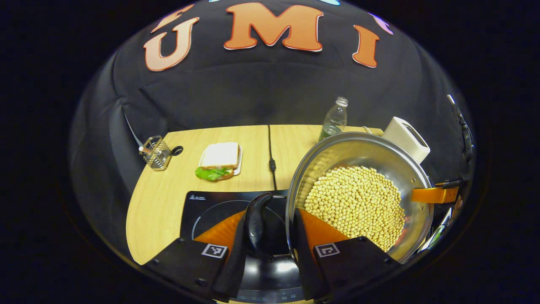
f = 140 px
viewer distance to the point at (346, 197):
7in
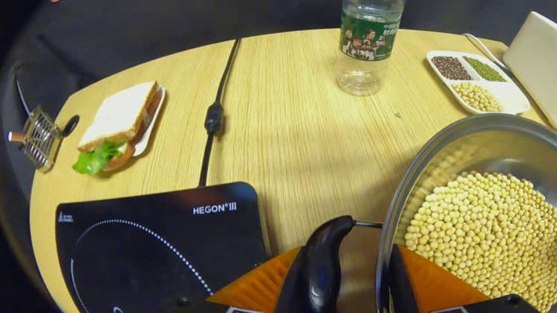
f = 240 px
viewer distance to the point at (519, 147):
6in
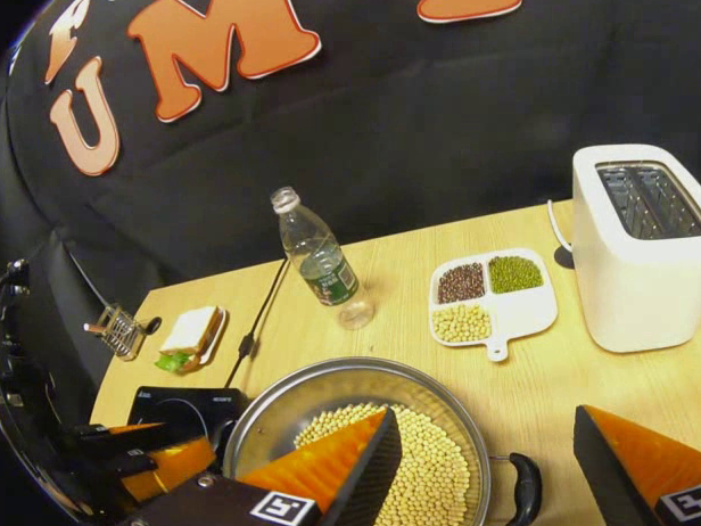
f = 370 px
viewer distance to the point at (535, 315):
15in
